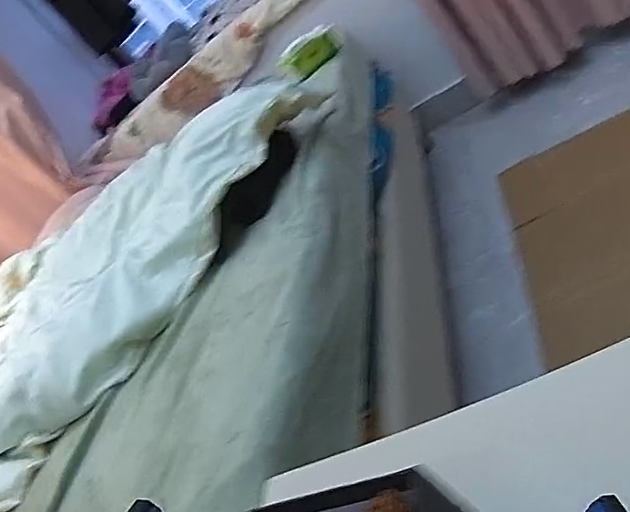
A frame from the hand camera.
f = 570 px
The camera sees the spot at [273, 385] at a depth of 48 cm.
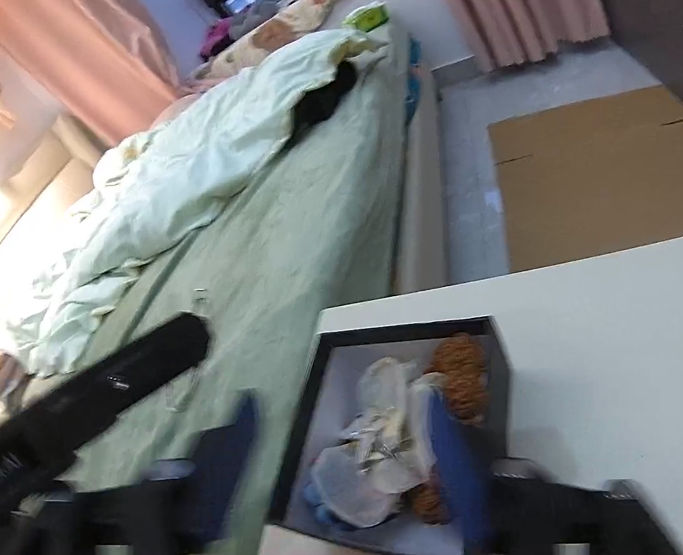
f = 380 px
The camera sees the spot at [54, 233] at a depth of 115 cm.
